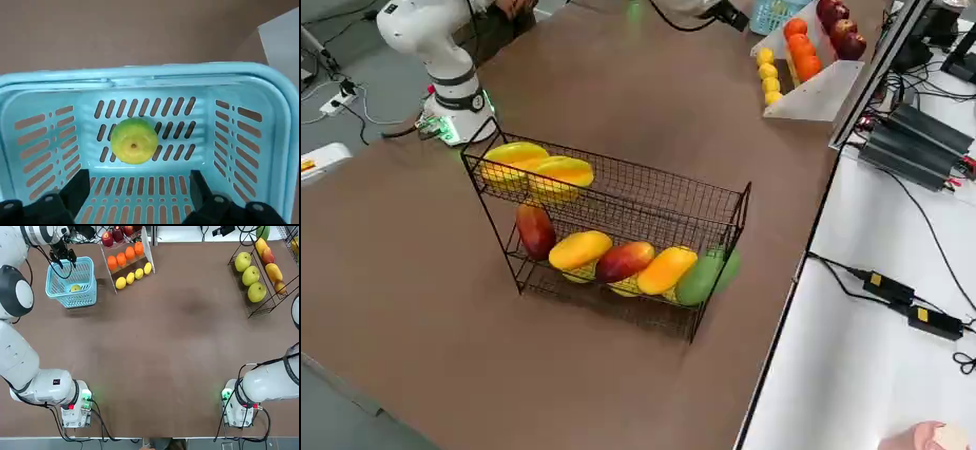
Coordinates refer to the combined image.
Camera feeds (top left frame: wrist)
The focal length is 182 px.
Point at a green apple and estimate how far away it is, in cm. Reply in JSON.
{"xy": [134, 141], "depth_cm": 29.4}
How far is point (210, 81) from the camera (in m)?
0.164
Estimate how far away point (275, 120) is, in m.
0.178
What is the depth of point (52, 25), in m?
0.321
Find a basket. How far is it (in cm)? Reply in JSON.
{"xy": [187, 70], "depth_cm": 15.7}
